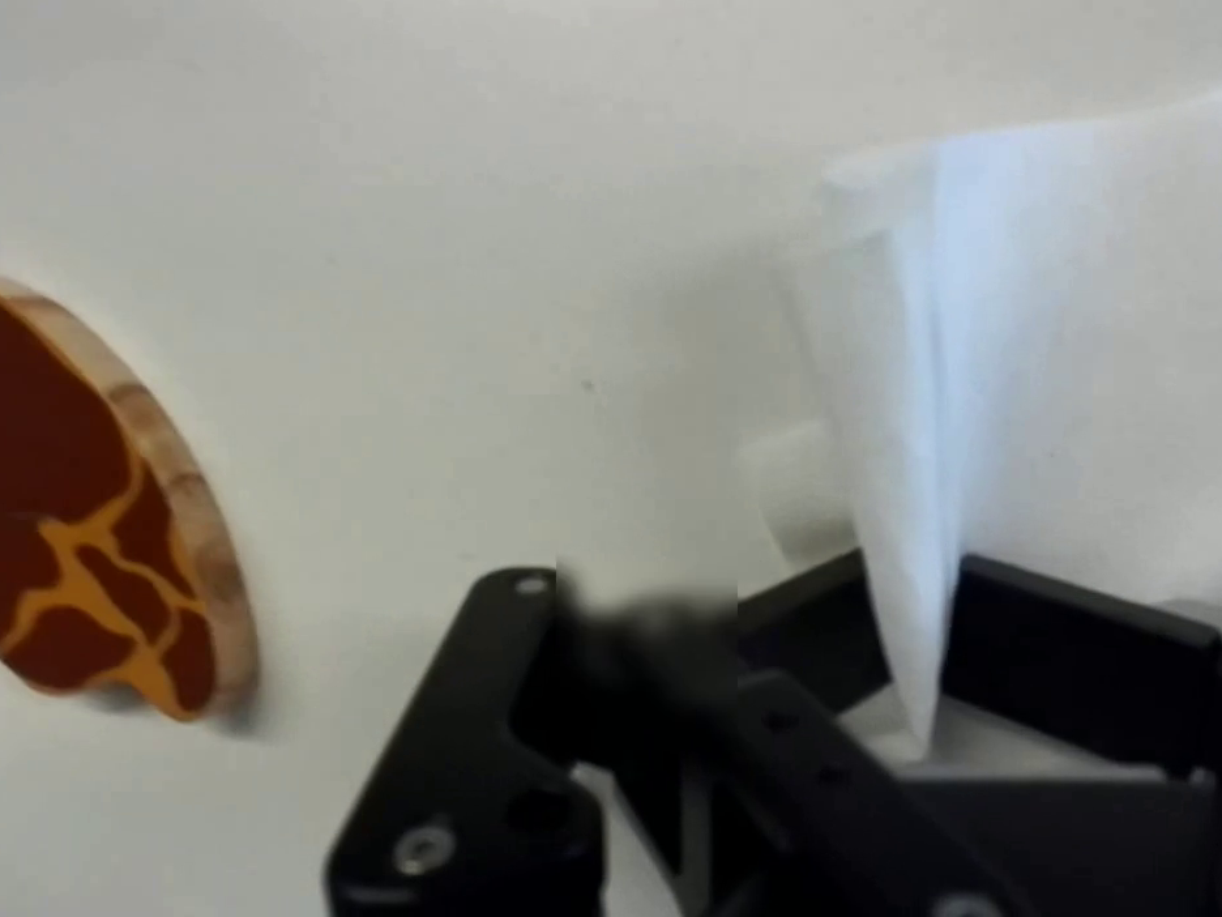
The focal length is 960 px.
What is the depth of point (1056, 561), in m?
0.152
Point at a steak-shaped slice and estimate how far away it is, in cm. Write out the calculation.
Position in the image: (58, 555)
Opposite edges: (69, 312), (69, 691)
Size in pixels = 691 - 312 = 379 px
Physical size: about 6.6 cm
Distance from the camera = focal length * physical size / size in pixels = 960 * 6.6 / 379 = 16.7 cm
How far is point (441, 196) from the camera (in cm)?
16.0
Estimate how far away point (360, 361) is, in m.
0.164
